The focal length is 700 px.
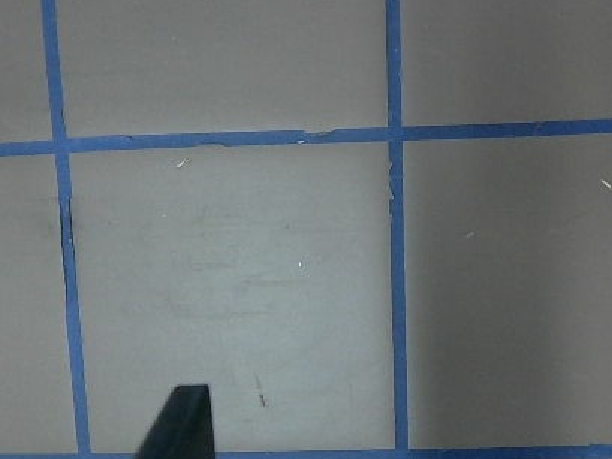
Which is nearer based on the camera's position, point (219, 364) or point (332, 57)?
point (332, 57)

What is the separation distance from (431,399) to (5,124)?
36.7 cm

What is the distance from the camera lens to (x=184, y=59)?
1.643 ft

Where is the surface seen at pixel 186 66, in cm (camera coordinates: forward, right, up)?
(50.1, -8.3, 11.5)

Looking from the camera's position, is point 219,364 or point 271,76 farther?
point 219,364

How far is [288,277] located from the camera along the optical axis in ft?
1.679

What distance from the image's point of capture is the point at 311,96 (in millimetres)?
493

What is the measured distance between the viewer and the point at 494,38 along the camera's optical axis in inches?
18.54

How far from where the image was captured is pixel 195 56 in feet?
1.639

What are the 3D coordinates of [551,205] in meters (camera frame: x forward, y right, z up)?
(0.480, 0.173, 0.017)

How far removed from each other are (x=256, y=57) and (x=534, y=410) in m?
0.324

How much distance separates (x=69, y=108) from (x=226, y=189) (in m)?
0.125

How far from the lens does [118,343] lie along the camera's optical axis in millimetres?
535

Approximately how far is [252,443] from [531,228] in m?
0.261

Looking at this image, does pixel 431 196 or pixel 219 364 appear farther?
pixel 219 364

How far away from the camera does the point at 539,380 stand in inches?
19.59

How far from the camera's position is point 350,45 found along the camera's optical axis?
48.5 centimetres

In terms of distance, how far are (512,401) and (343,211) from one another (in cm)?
18.7

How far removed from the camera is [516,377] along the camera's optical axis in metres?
0.499

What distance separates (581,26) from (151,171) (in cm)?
31.7

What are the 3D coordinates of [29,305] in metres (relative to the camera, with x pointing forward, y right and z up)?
(0.540, -0.204, -0.057)
